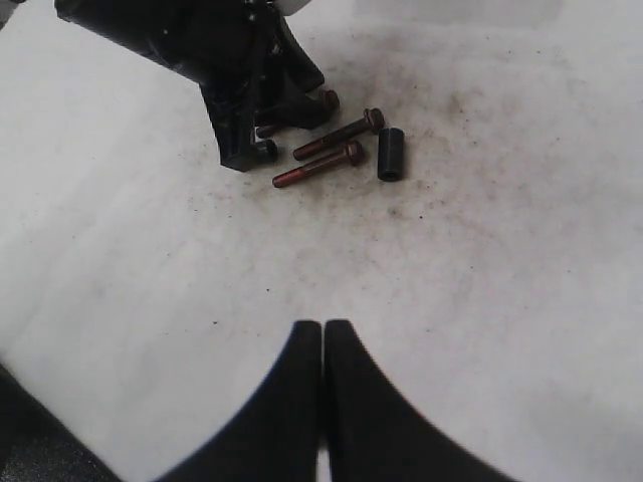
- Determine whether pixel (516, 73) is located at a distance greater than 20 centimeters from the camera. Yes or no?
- yes
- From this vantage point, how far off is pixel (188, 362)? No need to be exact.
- 36 centimeters
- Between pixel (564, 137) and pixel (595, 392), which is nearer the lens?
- pixel (595, 392)
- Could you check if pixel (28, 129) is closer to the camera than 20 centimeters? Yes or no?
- no
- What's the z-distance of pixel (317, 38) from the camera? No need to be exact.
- 42 centimeters
